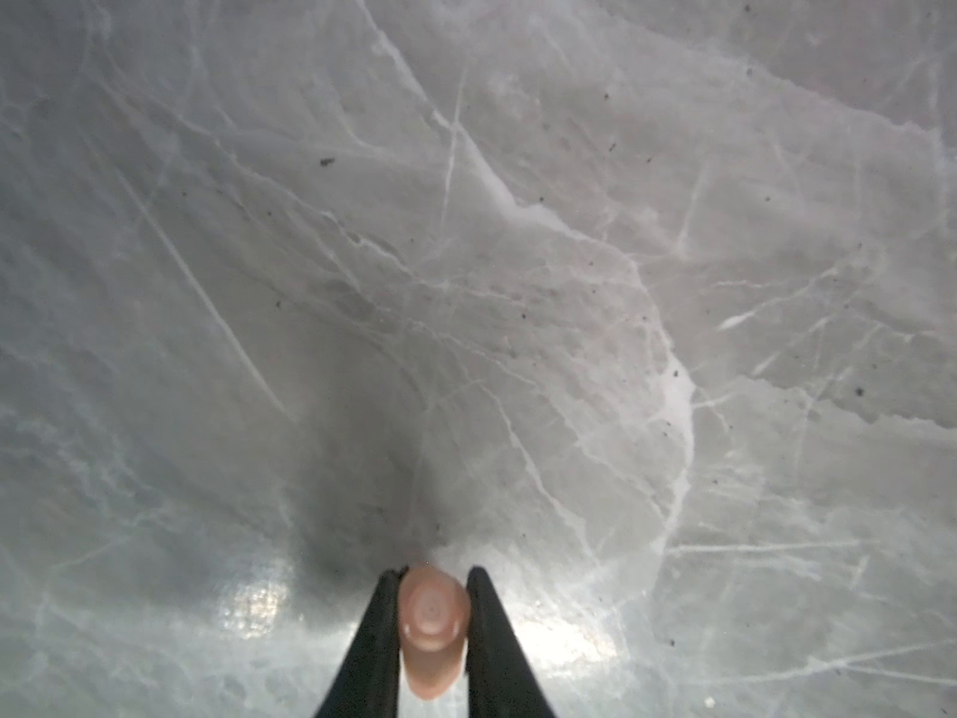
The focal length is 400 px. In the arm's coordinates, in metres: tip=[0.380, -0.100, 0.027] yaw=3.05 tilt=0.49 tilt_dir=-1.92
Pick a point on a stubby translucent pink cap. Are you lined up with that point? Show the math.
Stubby translucent pink cap: at (430, 620)
Going straight down, the gripper lands at: (441, 588)
Error right in the picture: about -0.004 m
Error up in the picture: about 0.002 m
Picture right, in the arm's axes = (cos(yaw), sin(yaw)) = (cos(3.05), sin(3.05)) = (-0.996, 0.091)
Picture up, in the arm's axes = (-sin(yaw), cos(yaw)) = (-0.091, -0.996)
Move = error right * picture right + error up * picture up = -0.004 * (-0.996, 0.091) + 0.002 * (-0.091, -0.996) = (0.004, -0.002) m
New position = tip + move = (0.380, -0.100) + (0.004, -0.002) = (0.384, -0.102) m
Length of the move = sqrt(0.004^2 + (-0.002)^2) = 0.004 m
Lined up (within 0.02 m)? 0.004 < 0.02, so yes
